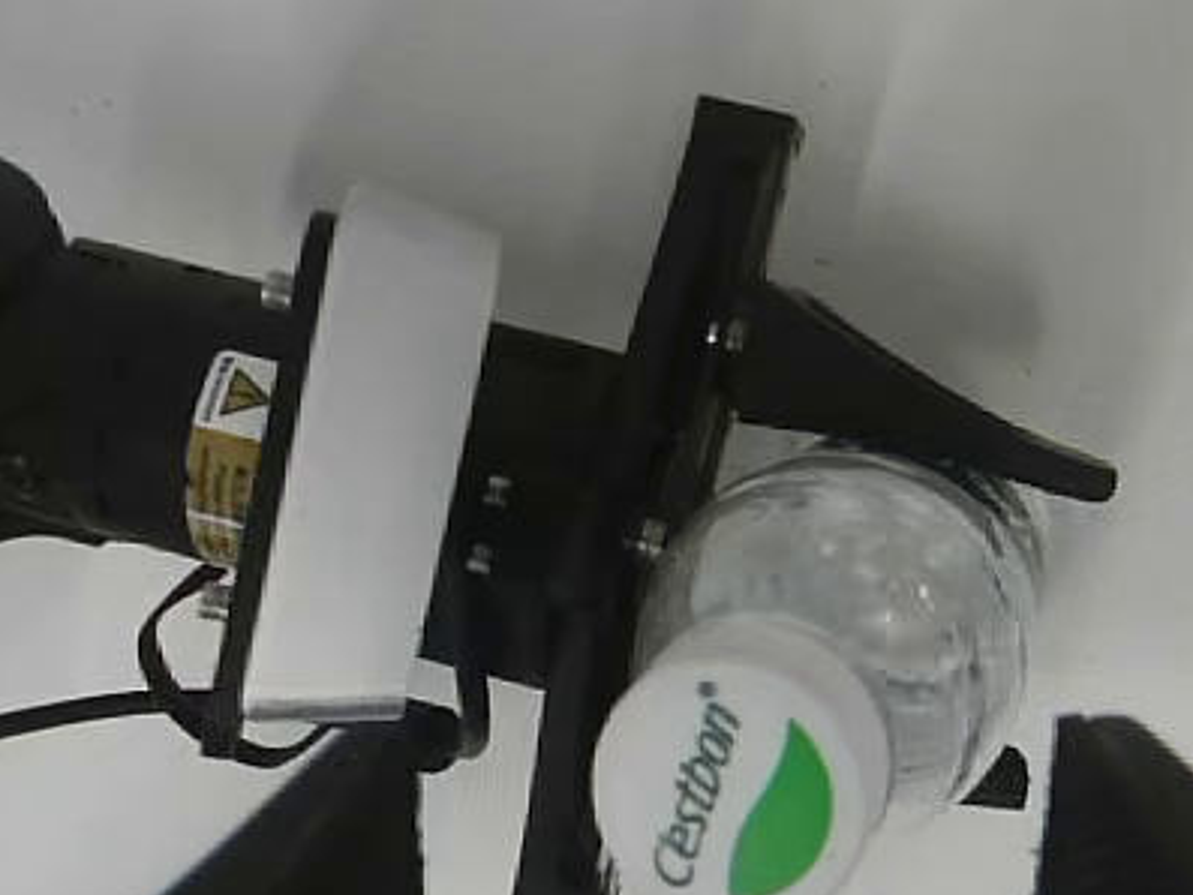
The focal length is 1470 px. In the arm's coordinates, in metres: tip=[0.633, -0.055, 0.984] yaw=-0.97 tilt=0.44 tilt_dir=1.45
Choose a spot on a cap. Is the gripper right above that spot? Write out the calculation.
Cap: at (743, 800)
Going straight down, the gripper lands at: (814, 744)
Offset right in the image ≈ -0.007 m
Offset up in the image ≈ -0.006 m
Image right, in the arm's axes = (cos(yaw), sin(yaw)) = (cos(-0.97), sin(-0.97)) = (0.565, -0.825)
Image up, in the arm's axes = (-sin(yaw), cos(yaw)) = (0.825, 0.565)
Move = offset right × image right + offset up × image up = -0.007 × (0.565, -0.825) + (-0.006) × (0.825, 0.565) = (-0.009, 0.002) m
Goal = tip + move = (0.633, -0.055) + (-0.009, 0.002) = (0.624, -0.053) m
Length of the move = √((-0.009)² + 0.002²) = 0.009 m
Lined up (within 0.02 m)? 0.009 < 0.02, so yes
